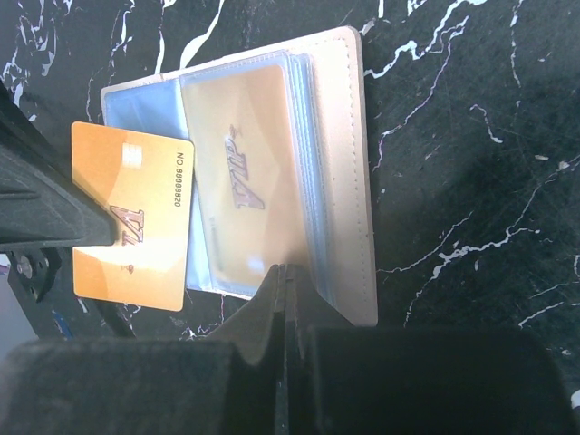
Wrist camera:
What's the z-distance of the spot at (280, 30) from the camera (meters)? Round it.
0.14
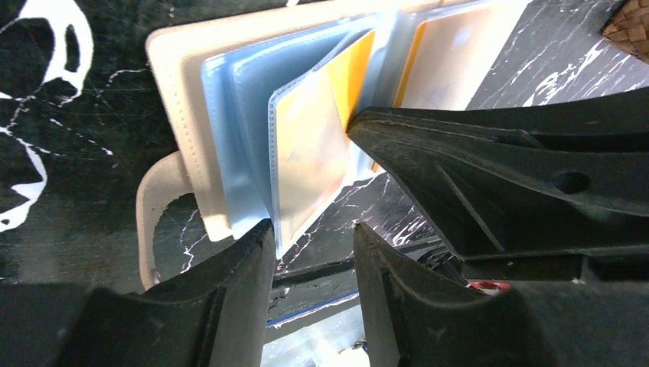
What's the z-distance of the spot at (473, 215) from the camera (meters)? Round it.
0.13
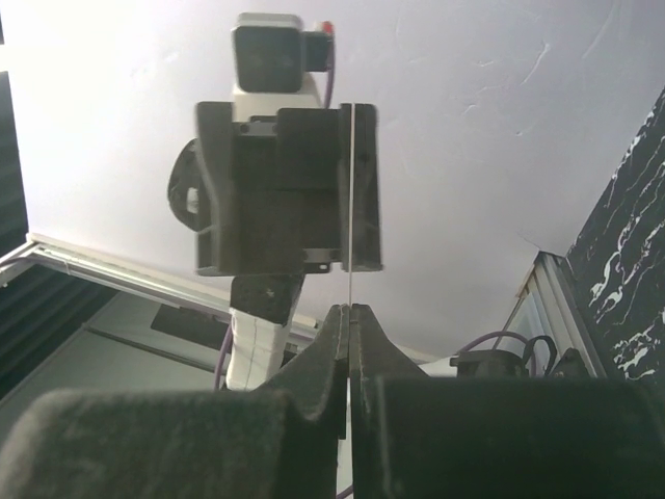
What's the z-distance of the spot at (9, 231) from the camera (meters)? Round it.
2.43
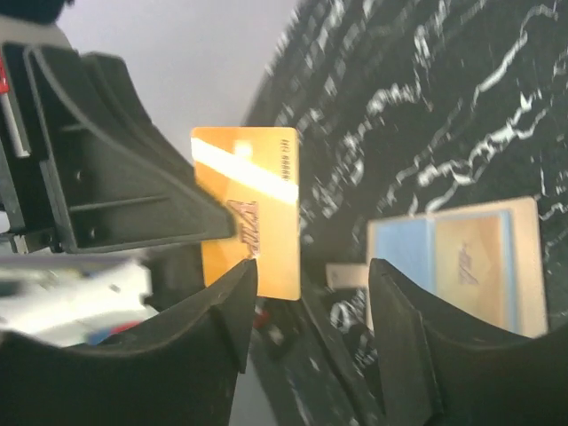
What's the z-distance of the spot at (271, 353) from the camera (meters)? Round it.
0.50
